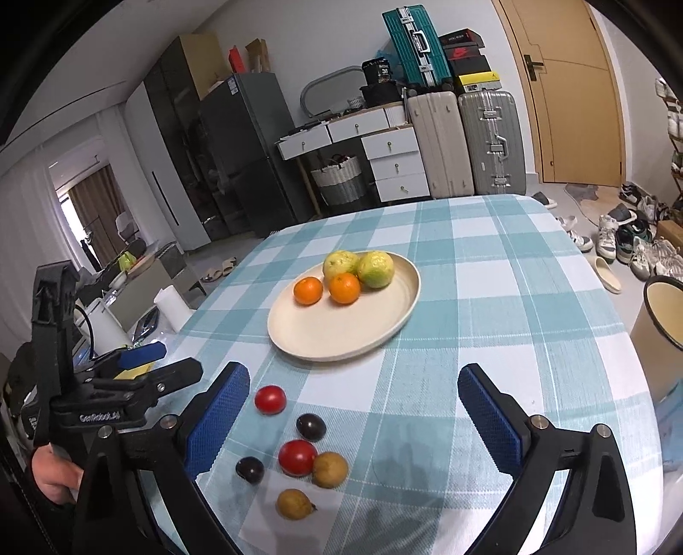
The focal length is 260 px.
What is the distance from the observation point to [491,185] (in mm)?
1348

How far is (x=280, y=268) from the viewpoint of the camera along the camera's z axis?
0.505m

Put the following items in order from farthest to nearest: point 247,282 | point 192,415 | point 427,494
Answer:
point 247,282
point 427,494
point 192,415

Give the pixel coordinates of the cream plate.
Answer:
(401, 316)

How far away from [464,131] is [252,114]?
58.33 inches

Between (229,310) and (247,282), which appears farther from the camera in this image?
(247,282)

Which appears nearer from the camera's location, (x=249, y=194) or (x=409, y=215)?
(x=409, y=215)

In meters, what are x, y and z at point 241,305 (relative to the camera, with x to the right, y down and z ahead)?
(-0.201, 0.018, 0.440)

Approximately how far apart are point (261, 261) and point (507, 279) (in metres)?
0.500

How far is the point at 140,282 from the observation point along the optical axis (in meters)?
0.931

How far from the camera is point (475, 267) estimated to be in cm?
32.2

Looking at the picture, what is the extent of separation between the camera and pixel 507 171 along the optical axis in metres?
1.246

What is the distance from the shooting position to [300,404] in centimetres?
24.0

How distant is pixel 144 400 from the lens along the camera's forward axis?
0.110m

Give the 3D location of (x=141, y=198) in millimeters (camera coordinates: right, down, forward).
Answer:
(-2644, -1203, 2291)

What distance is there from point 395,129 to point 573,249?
57.17 inches

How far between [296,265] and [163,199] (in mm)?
3147

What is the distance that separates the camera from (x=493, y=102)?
1005 millimetres
